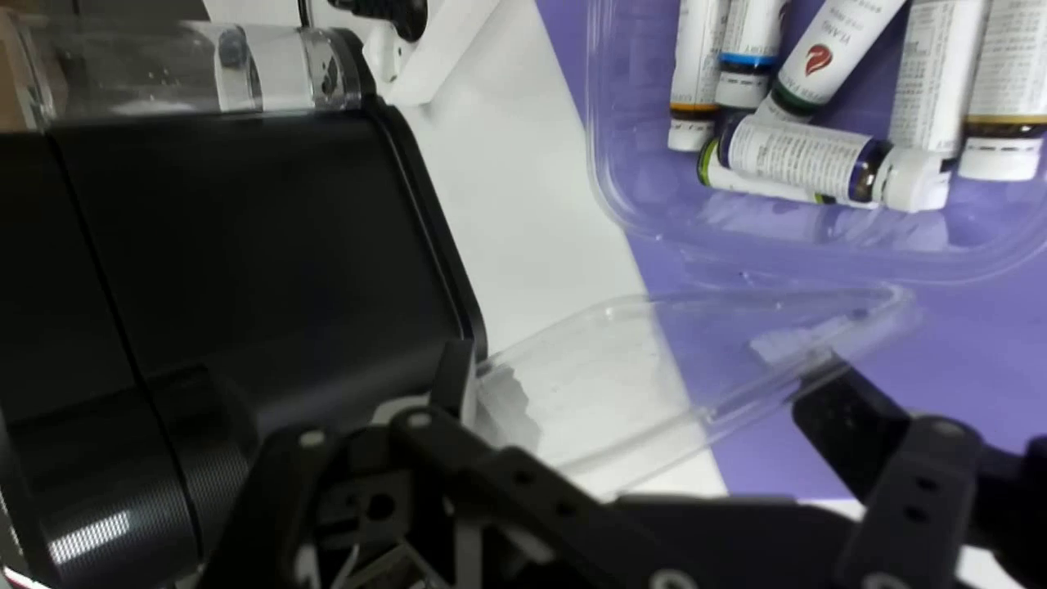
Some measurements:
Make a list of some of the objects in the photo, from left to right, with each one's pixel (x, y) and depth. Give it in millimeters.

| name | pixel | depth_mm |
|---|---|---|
| clear plastic container | [79, 69] | 370 |
| black coffee machine | [179, 292] | 384 |
| small white labeled bottle | [694, 109] | 293 |
| small white labeled bottle | [712, 173] | 297 |
| small white labeled bottle | [748, 56] | 260 |
| small white labeled bottle | [841, 33] | 229 |
| small white labeled bottle | [860, 169] | 236 |
| small white labeled bottle | [941, 42] | 202 |
| purple sheet | [974, 358] | 251 |
| clear plastic container | [985, 230] | 235 |
| small white labeled bottle | [1006, 125] | 202 |

